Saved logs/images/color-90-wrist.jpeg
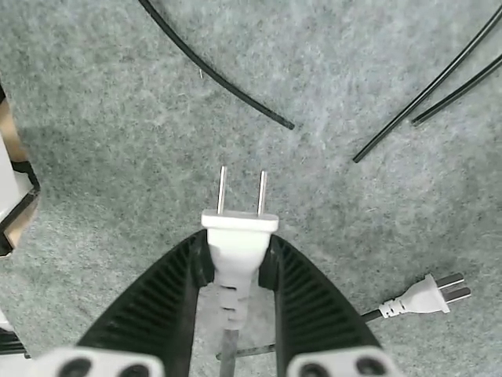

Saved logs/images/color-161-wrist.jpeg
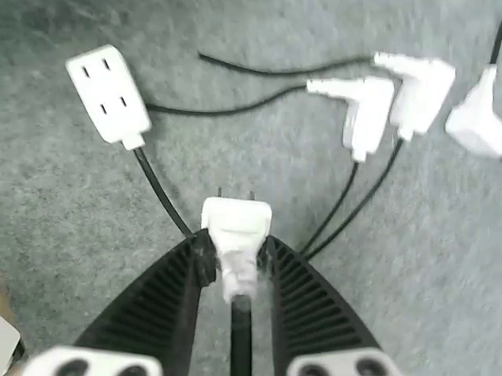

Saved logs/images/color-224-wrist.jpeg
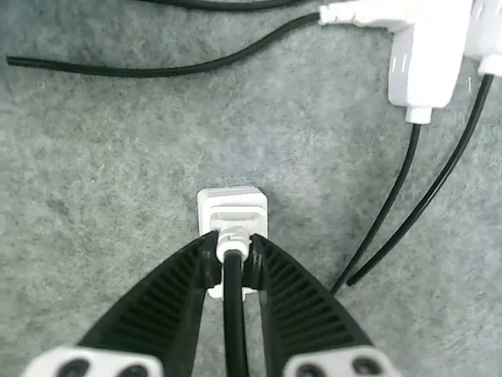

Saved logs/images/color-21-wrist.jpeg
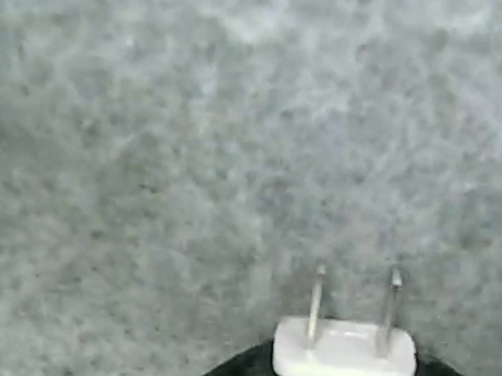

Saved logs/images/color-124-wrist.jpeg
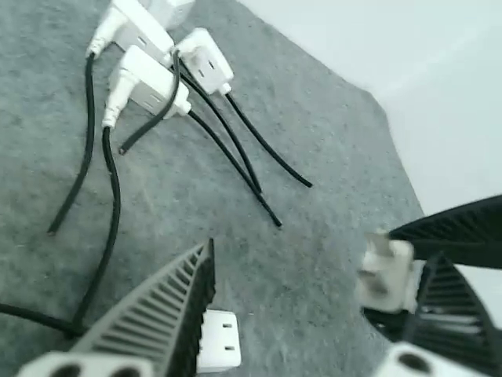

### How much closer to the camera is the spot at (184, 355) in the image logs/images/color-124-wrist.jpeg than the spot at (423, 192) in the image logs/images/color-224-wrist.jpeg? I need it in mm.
117 mm

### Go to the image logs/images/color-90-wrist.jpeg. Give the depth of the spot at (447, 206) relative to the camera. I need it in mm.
194 mm

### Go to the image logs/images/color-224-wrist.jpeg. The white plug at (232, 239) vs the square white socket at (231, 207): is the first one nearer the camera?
yes

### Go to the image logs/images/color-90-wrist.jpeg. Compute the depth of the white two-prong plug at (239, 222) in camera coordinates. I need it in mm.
122 mm

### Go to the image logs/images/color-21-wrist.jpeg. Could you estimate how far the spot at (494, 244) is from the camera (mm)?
110 mm

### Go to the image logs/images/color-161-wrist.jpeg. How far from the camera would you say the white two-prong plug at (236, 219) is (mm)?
126 mm

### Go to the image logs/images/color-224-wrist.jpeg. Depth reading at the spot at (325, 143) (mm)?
177 mm

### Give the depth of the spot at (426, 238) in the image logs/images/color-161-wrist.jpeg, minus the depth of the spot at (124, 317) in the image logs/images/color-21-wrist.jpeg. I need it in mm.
186 mm

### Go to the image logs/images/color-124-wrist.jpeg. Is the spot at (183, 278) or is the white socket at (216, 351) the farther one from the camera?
the white socket at (216, 351)

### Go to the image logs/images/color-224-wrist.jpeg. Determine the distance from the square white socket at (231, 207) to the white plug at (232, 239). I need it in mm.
29 mm

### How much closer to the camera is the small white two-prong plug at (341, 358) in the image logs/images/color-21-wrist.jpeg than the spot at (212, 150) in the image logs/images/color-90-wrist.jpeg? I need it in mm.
87 mm

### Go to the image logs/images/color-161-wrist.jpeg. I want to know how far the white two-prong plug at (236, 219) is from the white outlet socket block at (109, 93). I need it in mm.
124 mm

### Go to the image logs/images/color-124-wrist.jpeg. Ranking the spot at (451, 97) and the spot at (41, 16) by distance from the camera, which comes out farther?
the spot at (451, 97)

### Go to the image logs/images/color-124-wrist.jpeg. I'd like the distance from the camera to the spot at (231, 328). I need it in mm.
203 mm

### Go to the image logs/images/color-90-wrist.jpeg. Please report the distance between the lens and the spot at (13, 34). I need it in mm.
179 mm

